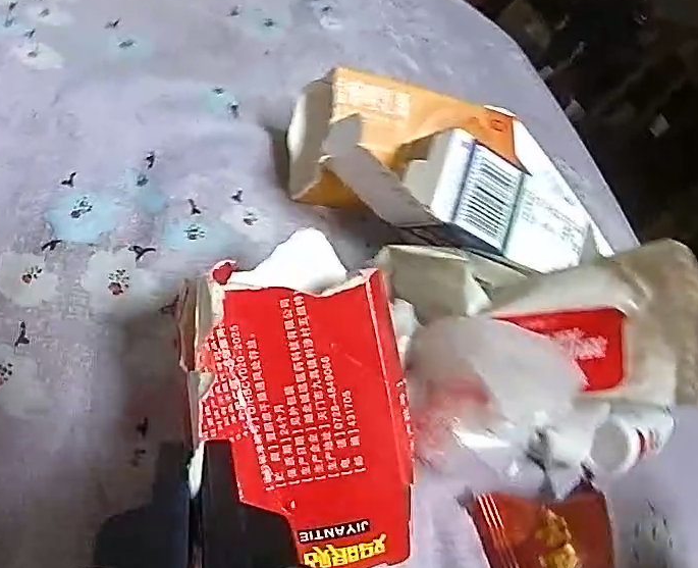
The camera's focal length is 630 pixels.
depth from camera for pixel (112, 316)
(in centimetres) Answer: Maybe 16.5 centimetres.
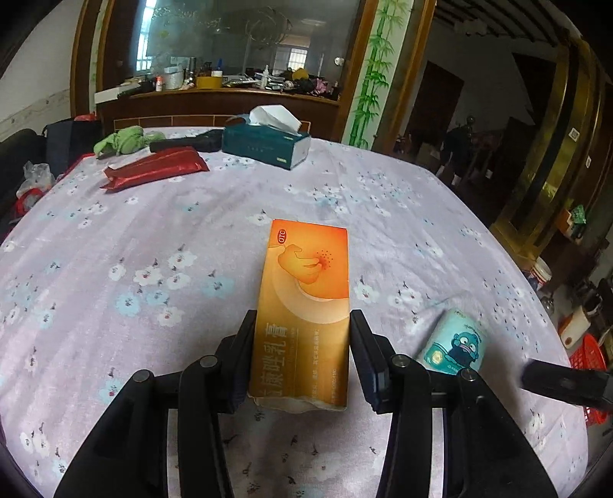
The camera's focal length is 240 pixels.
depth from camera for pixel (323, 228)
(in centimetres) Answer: Maybe 13.9 centimetres.
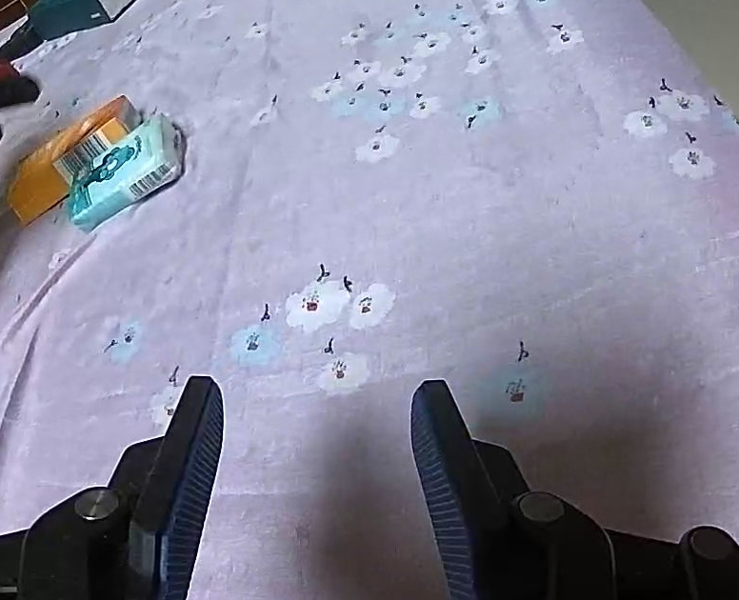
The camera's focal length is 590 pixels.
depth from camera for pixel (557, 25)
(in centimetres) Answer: Maybe 28.2 centimetres.
